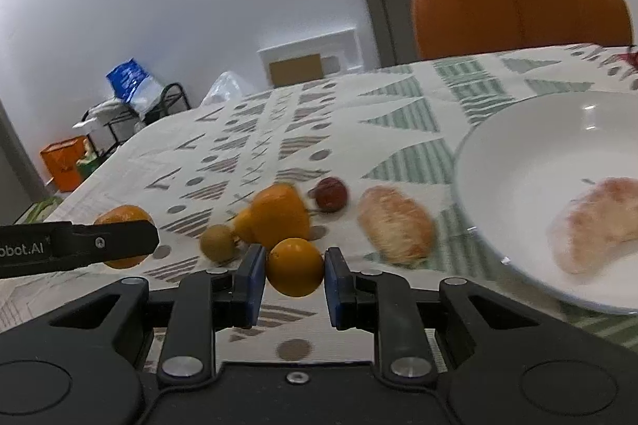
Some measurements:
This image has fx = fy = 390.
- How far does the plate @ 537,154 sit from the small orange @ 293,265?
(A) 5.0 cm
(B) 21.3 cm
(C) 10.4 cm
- B
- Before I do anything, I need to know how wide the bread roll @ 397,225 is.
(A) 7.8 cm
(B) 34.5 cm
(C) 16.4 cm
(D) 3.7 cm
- D
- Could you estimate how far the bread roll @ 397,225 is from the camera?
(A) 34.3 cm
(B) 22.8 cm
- B
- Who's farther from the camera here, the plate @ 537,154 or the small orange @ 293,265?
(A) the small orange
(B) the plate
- B
